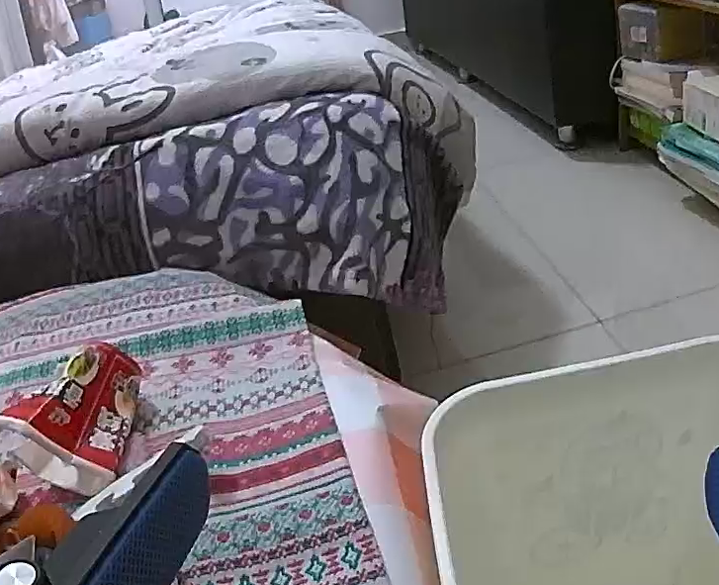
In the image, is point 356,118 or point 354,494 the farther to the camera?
point 356,118

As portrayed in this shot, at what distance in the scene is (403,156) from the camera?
1.886ft

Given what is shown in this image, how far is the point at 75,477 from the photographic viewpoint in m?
0.285

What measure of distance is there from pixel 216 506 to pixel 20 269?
1.286 feet

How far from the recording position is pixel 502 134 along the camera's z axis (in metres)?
1.393

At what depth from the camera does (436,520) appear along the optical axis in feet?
0.796

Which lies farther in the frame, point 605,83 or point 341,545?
point 605,83

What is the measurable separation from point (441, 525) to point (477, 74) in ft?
5.166

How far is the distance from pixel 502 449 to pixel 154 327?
0.258 meters

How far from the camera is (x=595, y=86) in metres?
1.128

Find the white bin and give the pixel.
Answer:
(659, 524)

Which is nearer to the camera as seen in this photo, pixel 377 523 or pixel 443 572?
pixel 443 572

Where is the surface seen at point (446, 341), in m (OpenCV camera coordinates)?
(0.112, 0.063, 0.787)

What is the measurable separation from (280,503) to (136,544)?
19.1 cm

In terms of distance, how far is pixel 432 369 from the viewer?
74.2cm

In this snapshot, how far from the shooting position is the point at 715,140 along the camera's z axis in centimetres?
81.4

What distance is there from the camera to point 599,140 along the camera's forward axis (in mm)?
1230

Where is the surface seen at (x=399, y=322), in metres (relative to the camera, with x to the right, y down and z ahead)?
(0.054, 0.041, 0.842)
